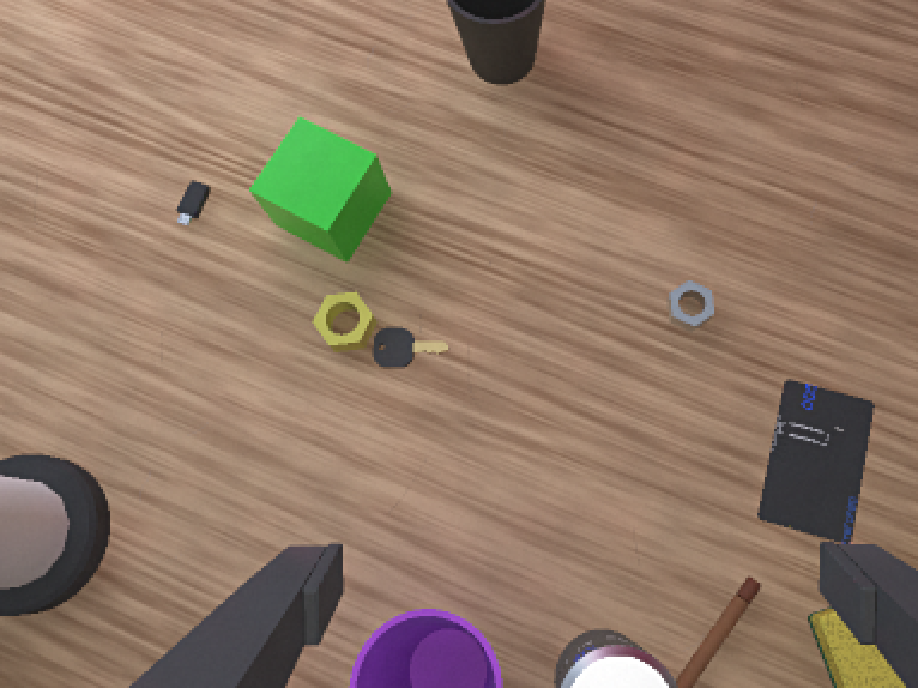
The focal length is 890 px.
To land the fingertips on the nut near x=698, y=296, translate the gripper 4 in right, 0 in up and 16 in forward.
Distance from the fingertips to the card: 16 in.
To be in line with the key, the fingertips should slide 3 in left.
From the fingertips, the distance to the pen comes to 15 in.
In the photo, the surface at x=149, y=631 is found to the left of the gripper.
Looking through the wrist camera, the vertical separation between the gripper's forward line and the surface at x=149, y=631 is 7 in down.
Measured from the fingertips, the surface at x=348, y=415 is 16 in away.
